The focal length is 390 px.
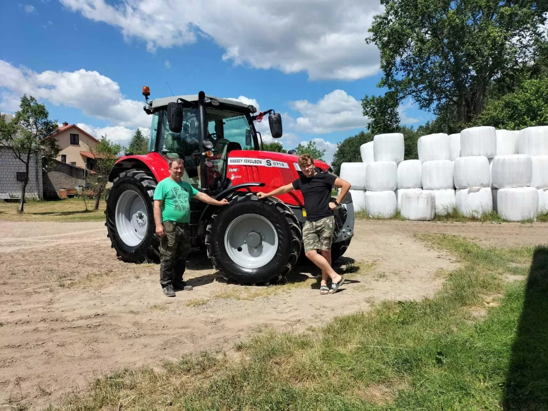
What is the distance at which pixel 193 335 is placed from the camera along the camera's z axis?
354cm

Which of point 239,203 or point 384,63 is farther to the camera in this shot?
point 384,63

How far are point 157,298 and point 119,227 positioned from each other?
96.7 inches

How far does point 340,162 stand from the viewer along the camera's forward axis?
59.7 metres

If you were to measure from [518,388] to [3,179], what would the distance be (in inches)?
1231

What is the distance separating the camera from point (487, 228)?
9930mm

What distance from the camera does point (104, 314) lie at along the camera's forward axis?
13.6 feet

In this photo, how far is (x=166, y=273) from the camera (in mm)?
4930

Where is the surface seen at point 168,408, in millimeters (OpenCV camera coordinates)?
(-631, 1216, 2340)

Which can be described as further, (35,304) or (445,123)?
(445,123)

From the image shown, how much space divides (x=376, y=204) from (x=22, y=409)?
11315 millimetres

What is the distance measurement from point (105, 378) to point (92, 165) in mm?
36086

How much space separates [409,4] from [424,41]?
210 centimetres

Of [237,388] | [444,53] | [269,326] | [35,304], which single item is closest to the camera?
[237,388]

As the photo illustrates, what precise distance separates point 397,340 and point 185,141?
423 cm

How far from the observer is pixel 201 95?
556 centimetres

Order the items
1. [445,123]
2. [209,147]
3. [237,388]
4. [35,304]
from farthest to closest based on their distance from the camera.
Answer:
[445,123], [209,147], [35,304], [237,388]

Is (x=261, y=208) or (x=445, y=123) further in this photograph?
(x=445, y=123)

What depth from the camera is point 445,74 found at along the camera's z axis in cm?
2238

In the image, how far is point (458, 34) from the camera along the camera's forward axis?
20453mm

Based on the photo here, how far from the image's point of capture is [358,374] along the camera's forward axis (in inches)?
104

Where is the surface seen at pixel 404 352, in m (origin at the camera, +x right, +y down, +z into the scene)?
(0.95, 1.08, 2.85)

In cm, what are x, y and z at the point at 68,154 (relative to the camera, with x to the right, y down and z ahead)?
(-2259, -558, 4303)
